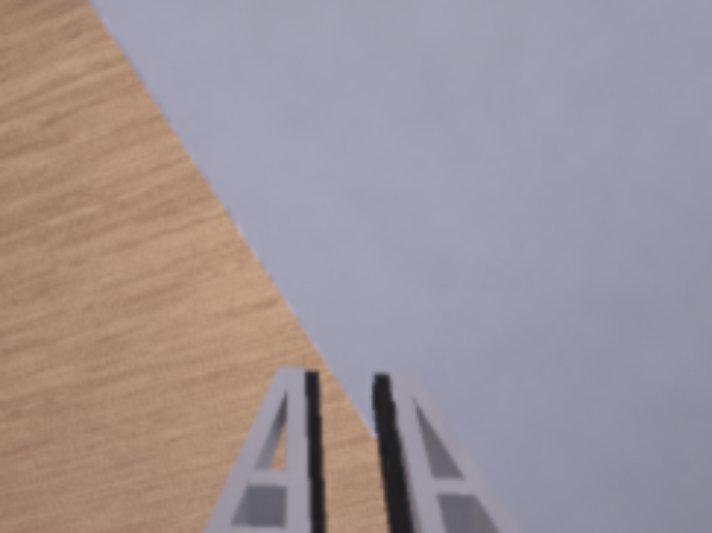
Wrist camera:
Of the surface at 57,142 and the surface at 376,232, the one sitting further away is the surface at 57,142.
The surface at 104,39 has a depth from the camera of 1.24 m.
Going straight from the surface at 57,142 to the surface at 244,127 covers 1.24 m.
